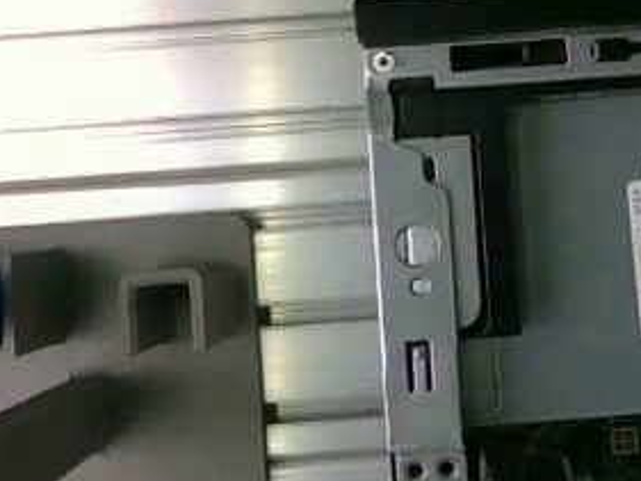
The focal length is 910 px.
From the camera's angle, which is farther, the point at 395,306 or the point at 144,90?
the point at 144,90

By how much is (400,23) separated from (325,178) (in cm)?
17.9

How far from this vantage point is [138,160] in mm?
390

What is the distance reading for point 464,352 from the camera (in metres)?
0.215

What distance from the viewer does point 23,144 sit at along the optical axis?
0.396 m

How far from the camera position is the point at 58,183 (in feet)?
1.296

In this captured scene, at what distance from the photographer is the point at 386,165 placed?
7.92 inches

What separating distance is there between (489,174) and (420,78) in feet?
0.089

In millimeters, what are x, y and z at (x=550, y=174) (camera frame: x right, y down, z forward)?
(55, -15, 210)

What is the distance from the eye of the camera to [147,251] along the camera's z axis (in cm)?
38.7

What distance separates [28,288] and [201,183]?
7.6cm

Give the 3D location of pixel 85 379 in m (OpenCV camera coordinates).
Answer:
(-0.092, 0.054, 0.385)

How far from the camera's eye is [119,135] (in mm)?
390

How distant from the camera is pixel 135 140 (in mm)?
390

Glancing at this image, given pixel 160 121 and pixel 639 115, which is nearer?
pixel 639 115

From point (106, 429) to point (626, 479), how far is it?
0.208 meters

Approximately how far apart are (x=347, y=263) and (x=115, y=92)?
0.396 feet

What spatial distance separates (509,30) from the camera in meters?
0.200

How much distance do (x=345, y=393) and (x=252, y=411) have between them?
38 mm

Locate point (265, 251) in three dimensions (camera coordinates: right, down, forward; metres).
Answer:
(-0.022, 0.004, 0.384)

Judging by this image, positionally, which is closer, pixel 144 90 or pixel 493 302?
pixel 493 302
